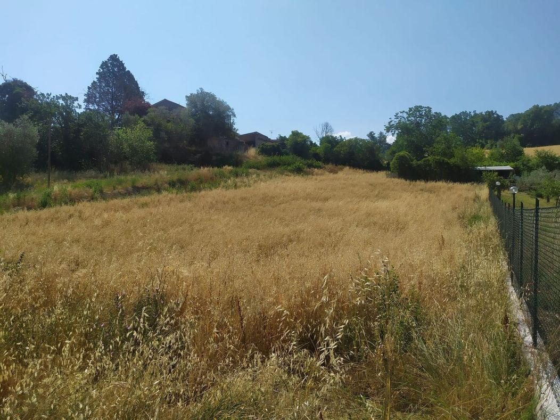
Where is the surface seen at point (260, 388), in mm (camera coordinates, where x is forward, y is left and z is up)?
(2309, 133, -1191)

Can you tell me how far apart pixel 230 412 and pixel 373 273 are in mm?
2331

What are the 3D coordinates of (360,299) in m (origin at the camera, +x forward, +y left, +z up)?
(3.46, -0.81, -0.89)

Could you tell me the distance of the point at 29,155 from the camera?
21.8 m

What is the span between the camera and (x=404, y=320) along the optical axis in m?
3.18

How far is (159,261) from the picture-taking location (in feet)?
20.0

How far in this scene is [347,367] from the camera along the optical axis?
9.33 ft

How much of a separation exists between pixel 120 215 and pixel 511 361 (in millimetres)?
12795

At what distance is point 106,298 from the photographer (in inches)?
146

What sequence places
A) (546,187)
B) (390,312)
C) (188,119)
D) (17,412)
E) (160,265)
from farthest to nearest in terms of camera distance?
1. (188,119)
2. (546,187)
3. (160,265)
4. (390,312)
5. (17,412)

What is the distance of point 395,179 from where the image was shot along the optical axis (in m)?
33.4

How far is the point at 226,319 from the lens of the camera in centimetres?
333

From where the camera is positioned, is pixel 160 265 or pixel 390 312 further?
pixel 160 265

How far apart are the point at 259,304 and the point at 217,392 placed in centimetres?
131

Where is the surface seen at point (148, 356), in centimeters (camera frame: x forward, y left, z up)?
(258, 98, -109)

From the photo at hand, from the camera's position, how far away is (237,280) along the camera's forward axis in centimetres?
438

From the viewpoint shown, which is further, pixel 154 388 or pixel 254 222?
pixel 254 222

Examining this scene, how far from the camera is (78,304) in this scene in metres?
3.58

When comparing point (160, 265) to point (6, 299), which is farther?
point (160, 265)

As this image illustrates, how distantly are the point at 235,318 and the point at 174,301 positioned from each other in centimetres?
73

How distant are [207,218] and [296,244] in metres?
5.25

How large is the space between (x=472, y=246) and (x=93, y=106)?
178 ft

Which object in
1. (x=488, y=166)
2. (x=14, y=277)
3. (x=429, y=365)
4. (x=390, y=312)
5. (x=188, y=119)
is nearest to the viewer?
(x=429, y=365)
